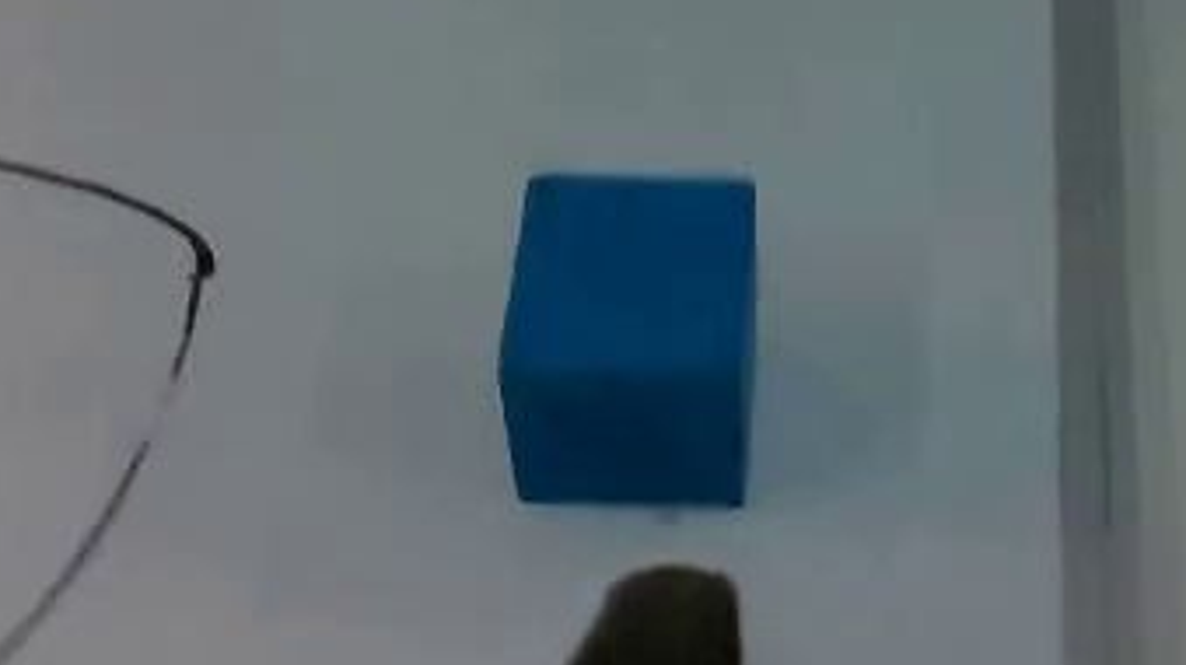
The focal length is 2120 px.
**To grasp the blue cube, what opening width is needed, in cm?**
5.0 centimeters

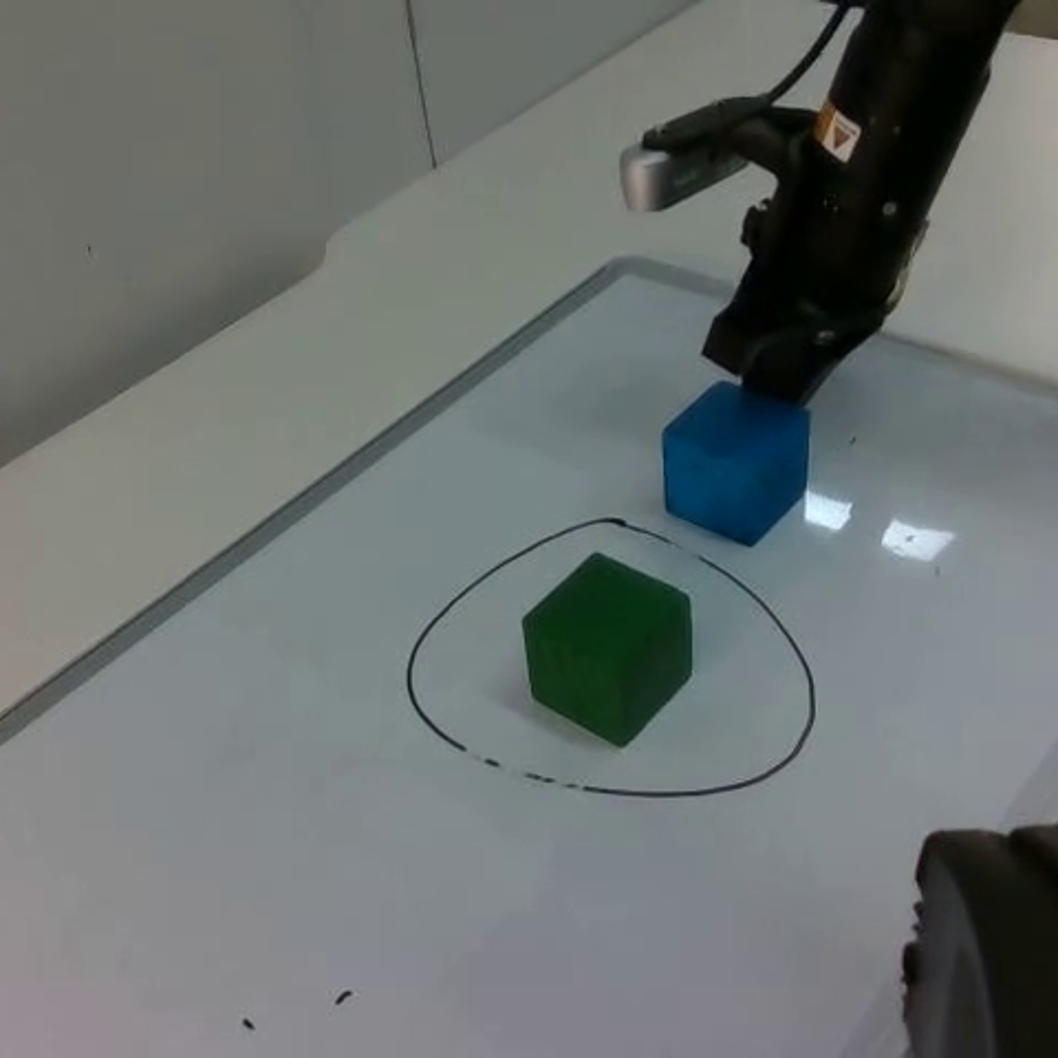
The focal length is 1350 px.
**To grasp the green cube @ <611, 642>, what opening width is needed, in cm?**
7.1 centimeters

